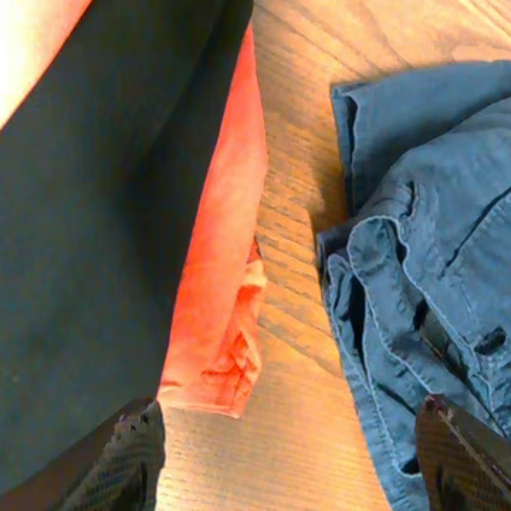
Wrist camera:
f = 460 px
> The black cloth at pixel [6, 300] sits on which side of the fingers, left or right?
left
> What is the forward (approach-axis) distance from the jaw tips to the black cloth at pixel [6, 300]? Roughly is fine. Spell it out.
ten centimetres
